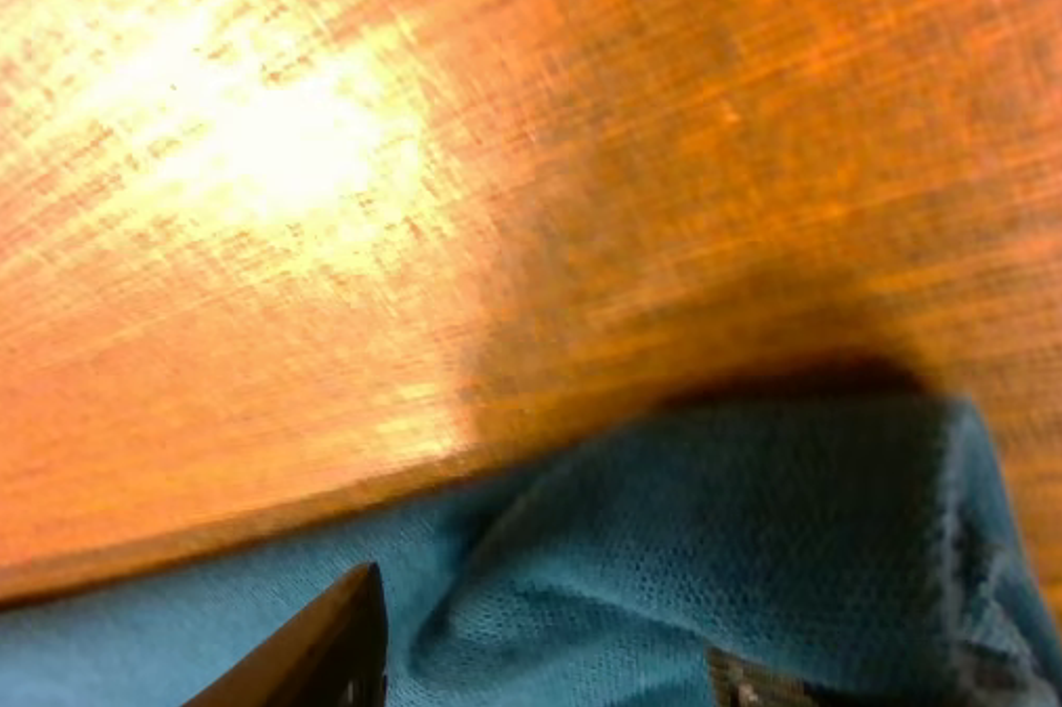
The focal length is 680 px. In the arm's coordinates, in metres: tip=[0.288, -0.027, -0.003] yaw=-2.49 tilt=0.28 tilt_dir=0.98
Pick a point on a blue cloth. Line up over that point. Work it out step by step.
Blue cloth: at (786, 531)
Spot straight below the gripper: (561, 596)
Gap right in the image ≈ 0.026 m
Gap up in the image ≈ 0.026 m
Image right, in the arm's axes = (cos(yaw), sin(yaw)) = (cos(-2.49), sin(-2.49)) = (-0.795, -0.606)
Image up, in the arm's axes = (-sin(yaw), cos(yaw)) = (0.606, -0.795)
Move = gap right × image right + gap up × image up = 0.026 × (-0.795, -0.606) + 0.026 × (0.606, -0.795) = (-0.005, -0.036) m
New position = tip + move = (0.288, -0.027) + (-0.005, -0.036) = (0.283, -0.063) m
Distance to move = √((-0.005)² + (-0.036)²) = 0.036 m
Lined up before the move (within 0.02 m)? 0.036 ≥ 0.02, so no
